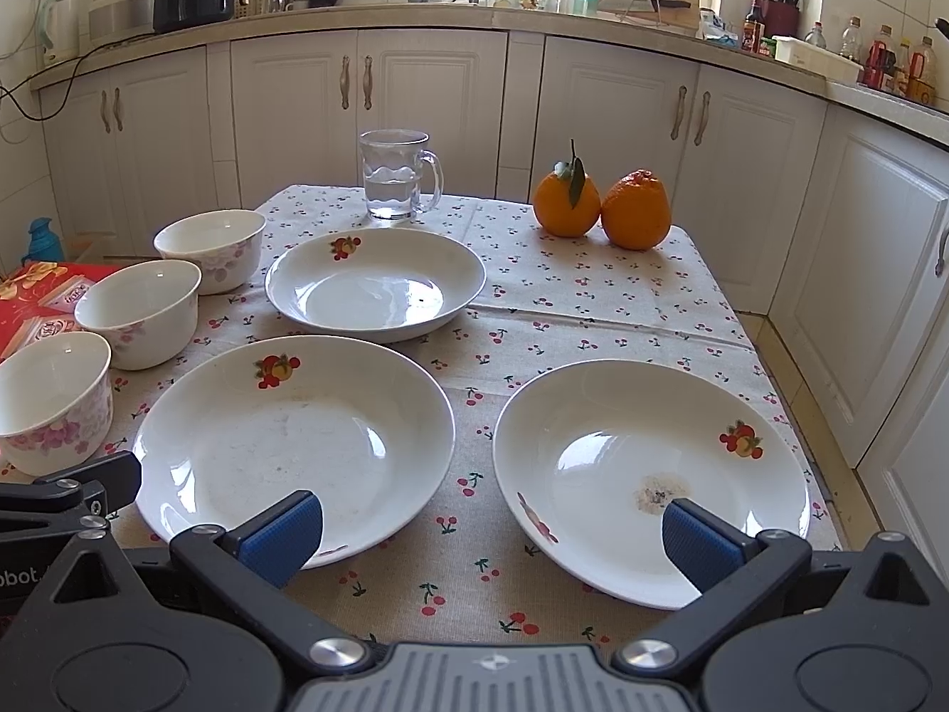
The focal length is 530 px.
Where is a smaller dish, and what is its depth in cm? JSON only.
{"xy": [375, 285], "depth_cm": 46.4}
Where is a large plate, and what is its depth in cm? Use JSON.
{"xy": [269, 420], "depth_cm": 31.0}
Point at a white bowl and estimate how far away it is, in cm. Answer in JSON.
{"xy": [142, 323], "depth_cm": 30.6}
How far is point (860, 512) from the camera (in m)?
0.904
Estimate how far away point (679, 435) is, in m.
0.331
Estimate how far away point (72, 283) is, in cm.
49.6
